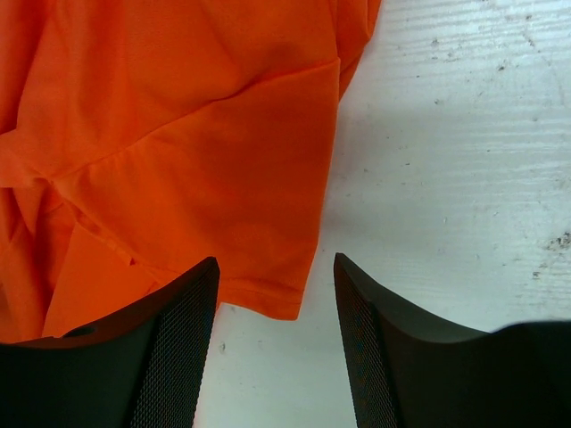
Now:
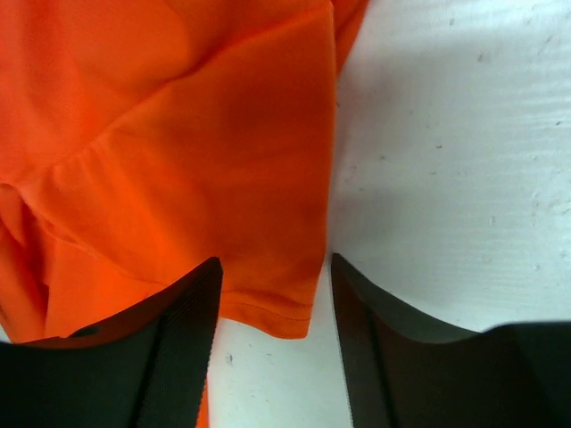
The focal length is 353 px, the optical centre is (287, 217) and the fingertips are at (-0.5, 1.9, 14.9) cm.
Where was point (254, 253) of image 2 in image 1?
[258, 245]
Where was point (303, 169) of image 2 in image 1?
[304, 178]
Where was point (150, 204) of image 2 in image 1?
[171, 202]
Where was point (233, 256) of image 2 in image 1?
[239, 247]
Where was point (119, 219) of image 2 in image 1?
[141, 215]
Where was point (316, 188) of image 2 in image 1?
[313, 193]
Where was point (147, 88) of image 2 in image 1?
[191, 106]
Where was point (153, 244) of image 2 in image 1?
[169, 238]
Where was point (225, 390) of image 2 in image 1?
[215, 379]
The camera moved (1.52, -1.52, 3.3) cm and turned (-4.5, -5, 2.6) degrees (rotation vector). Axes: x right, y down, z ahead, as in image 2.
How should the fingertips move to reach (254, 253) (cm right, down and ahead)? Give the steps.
Match in image 1: (258, 245)
Lens distortion: small
With the camera's turn undone = (258, 245) rotated by (4.5, 5, -2.6) degrees = (290, 218)
Shift in x = 290 − 254 = 36 px
Pixels from centre = 290 − 287 = 3 px
Depth = (focal length × move right − pixels from centre × move ahead) / shift = (353 × 1.52 − 3 × 3.3) / 36 = (536.56 − 9.9) / 36 = 526.66 / 36 = 14.6 cm
Right of the camera = (x − centre x) × depth / focal length = (254 − 287) × 14.6 / 353 = -1.4 cm
Down from the camera = (y − centre y) × depth / focal length = (253 − 217) × 14.6 / 353 = 1.5 cm
Offset = (right, down, depth) − fingertips = (-1.4, 1.5, 14.6) − (-0.5, 1.9, 14.9) = (-0.9, -0.4, -0.3) cm
Would closing now pinch that exact spot? yes
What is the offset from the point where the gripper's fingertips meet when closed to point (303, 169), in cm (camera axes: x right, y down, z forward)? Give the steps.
Match in image 1: (304, 178)
Lens distortion: small
With the camera's turn undone = (304, 178) rotated by (4.5, 5, -2.6) degrees = (333, 148)
Shift in x = 333 − 303 = 30 px
Pixels from centre = 333 − 287 = 46 px
Depth = (focal length × move right − pixels from centre × move ahead) / shift = (353 × 1.52 − 46 × 3.3) / 30 = (536.56 − 151.8) / 30 = 384.76 / 30 = 12.8 cm
Right of the camera = (x − centre x) × depth / focal length = (303 − 287) × 12.8 / 353 = 0.6 cm
Down from the camera = (y − centre y) × depth / focal length = (169 − 217) × 12.8 / 353 = -1.7 cm
Offset = (right, down, depth) − fingertips = (0.6, -1.7, 12.8) − (-0.5, 1.9, 14.9) = (1.1, -3.6, -2.1) cm
Would closing now pinch that exact spot? no
